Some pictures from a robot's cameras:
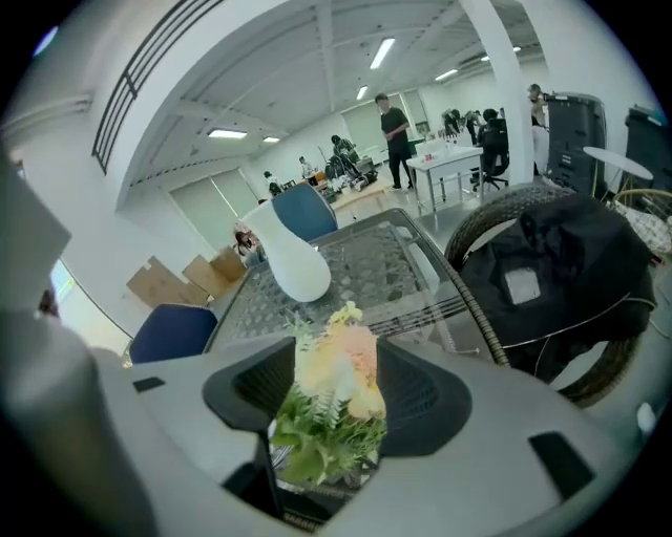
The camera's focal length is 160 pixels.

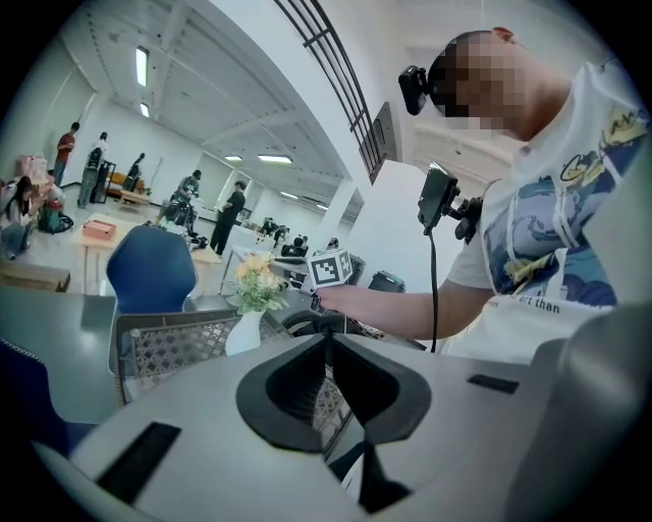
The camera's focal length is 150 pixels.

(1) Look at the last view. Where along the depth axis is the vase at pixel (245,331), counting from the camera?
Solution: Approx. 0.38 m.
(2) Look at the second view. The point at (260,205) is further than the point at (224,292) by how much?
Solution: Approx. 5.43 m.
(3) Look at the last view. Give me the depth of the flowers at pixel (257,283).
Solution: Approx. 0.36 m.
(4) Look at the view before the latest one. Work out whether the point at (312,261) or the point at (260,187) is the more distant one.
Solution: The point at (260,187).
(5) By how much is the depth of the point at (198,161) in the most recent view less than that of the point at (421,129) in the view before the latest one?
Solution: 0.64 m.
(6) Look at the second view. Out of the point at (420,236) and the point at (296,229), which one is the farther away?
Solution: The point at (296,229).
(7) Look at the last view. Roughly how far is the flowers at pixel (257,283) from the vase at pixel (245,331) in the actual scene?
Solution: Approx. 0.15 m.
